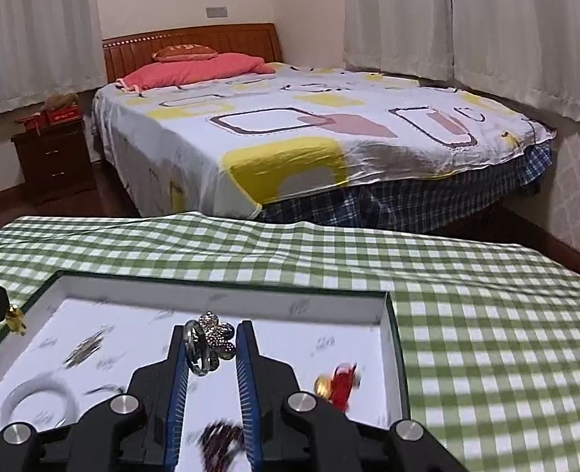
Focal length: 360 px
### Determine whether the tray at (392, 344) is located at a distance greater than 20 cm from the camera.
yes

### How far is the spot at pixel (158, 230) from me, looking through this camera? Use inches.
~17.9 in

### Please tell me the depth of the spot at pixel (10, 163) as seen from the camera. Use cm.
~182.1 cm

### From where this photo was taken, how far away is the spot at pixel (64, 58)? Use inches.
~68.3 in

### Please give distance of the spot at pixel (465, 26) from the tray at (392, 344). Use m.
~1.653 m

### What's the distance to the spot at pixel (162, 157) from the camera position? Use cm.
~72.6 cm

